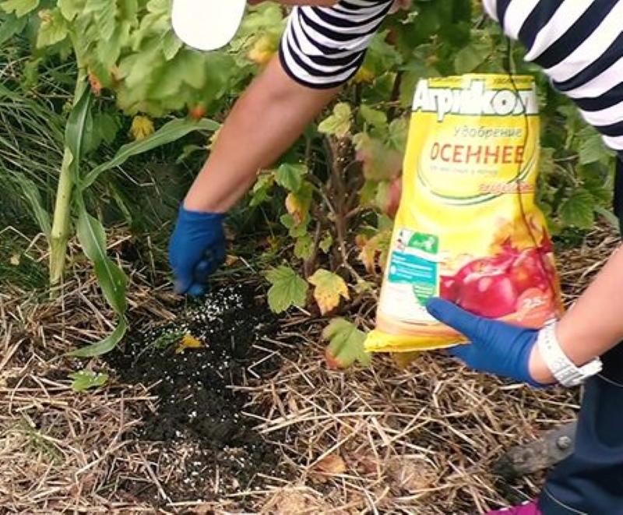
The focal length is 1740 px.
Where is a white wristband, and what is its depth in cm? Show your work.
Position in the image: (563, 361)
Opposite edges: (538, 336), (585, 380)
Size in the image = sqrt((585 - 538)**2 + (380 - 336)**2) = 64 px
Actual size ~ 7.5 cm
Distance = focal length * actual size / size in the image = 1740 * 7.5 / 64 = 203.9 cm
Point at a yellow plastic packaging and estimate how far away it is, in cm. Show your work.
Position in the image: (468, 215)
Opposite edges: (447, 346), (489, 75)
Size in the image = sqrt((489 - 447)**2 + (346 - 75)**2) = 274 px
Actual size ~ 33.3 cm
Distance = focal length * actual size / size in the image = 1740 * 33.3 / 274 = 211.5 cm
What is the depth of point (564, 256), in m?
2.977
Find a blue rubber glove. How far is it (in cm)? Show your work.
Position in the image: (488, 342)
Opposite edges: (426, 305), (543, 384)
Size in the image = sqrt((543 - 426)**2 + (384 - 305)**2) = 141 px
Actual size ~ 16.9 cm
Distance = focal length * actual size / size in the image = 1740 * 16.9 / 141 = 208.6 cm
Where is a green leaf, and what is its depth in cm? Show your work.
Position in the image: (151, 143)
Opposite edges: (79, 182), (212, 120)
Size in the image = sqrt((212 - 79)**2 + (182 - 120)**2) = 147 px
Actual size ~ 22.0 cm
Distance = focal length * actual size / size in the image = 1740 * 22.0 / 147 = 260.4 cm
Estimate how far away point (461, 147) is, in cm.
211.2
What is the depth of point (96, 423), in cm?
262.9
